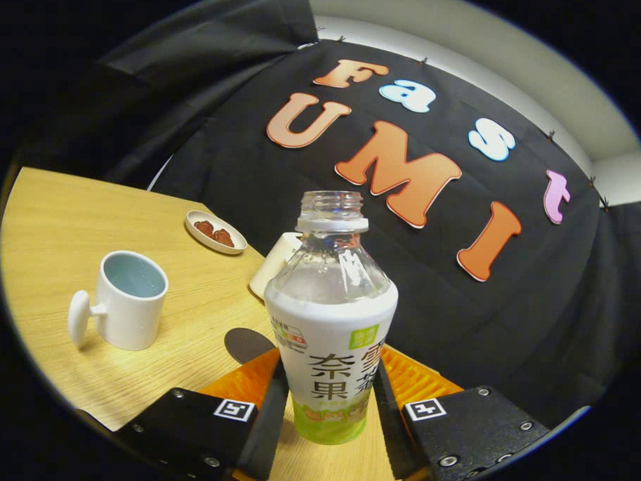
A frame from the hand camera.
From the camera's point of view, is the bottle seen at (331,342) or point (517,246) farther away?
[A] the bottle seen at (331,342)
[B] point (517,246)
B

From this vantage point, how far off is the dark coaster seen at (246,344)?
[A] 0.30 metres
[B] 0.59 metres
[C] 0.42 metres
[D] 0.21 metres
A

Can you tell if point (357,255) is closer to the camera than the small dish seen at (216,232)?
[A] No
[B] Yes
B

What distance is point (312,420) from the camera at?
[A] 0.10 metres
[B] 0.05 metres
A

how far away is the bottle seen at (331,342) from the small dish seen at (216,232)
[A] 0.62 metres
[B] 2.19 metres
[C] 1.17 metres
A

